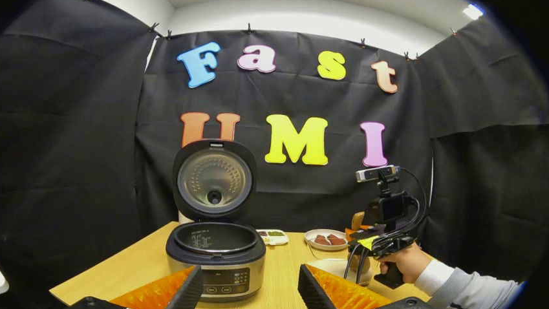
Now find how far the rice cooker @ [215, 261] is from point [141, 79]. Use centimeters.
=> Estimated: 119.6 centimeters.
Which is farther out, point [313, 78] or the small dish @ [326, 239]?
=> Point [313, 78] sits farther back.
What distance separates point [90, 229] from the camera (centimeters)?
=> That's 59.4 centimeters.
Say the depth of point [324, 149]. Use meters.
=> The depth is 1.095 meters.
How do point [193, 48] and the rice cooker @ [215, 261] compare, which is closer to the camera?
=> The rice cooker @ [215, 261].
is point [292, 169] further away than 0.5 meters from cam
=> Yep
